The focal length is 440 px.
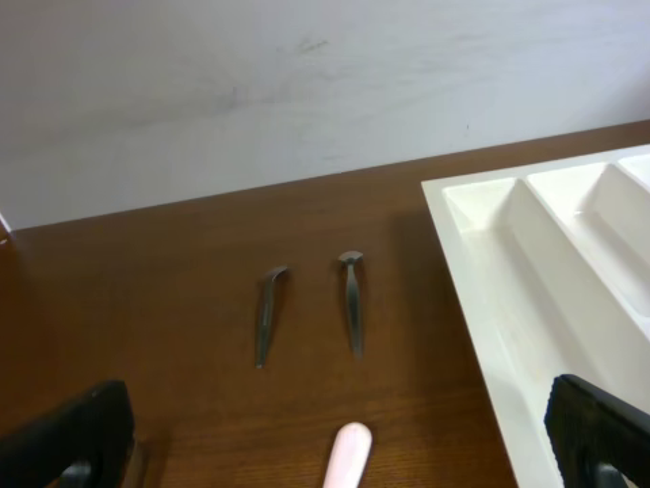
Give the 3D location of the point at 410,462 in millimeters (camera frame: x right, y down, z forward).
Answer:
(49, 124, 247)

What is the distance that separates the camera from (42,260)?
0.571 meters

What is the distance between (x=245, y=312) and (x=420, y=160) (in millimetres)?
331

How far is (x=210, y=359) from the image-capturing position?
353 millimetres

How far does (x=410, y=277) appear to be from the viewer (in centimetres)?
38.8

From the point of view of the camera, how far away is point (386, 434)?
266 millimetres

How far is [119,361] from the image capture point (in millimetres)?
375

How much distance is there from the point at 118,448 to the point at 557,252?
1.063 ft

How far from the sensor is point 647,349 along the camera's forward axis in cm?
22.2

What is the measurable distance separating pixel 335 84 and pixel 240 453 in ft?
1.456

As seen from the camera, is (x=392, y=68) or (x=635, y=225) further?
(x=392, y=68)

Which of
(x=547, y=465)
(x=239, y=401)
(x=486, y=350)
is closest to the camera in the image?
(x=547, y=465)

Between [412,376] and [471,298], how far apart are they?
0.227 feet

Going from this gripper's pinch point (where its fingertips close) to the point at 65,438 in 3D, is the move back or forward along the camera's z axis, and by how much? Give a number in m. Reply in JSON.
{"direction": "back", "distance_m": 0.020}

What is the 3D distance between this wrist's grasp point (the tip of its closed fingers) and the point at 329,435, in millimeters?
198

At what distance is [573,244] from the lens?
30.1 cm

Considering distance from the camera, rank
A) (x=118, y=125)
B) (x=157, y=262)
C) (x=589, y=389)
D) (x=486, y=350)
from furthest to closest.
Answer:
(x=118, y=125) → (x=157, y=262) → (x=486, y=350) → (x=589, y=389)

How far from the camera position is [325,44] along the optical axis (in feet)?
1.763

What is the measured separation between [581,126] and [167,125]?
0.556 metres

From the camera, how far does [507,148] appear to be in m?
0.572

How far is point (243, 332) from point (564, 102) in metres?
0.497

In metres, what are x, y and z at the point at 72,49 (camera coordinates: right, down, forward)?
(-0.313, -0.241, 0.554)

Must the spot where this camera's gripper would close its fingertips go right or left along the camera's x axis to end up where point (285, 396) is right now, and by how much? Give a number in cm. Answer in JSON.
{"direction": "left", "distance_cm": 3.1}

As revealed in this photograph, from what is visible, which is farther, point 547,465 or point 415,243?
point 415,243

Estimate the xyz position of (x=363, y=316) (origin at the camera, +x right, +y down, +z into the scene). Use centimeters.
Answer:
(3.2, 5.9, 35.8)

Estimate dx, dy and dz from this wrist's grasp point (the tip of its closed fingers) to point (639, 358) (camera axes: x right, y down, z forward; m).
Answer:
(0.168, 0.028, 0.135)

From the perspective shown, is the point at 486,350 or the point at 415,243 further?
the point at 415,243
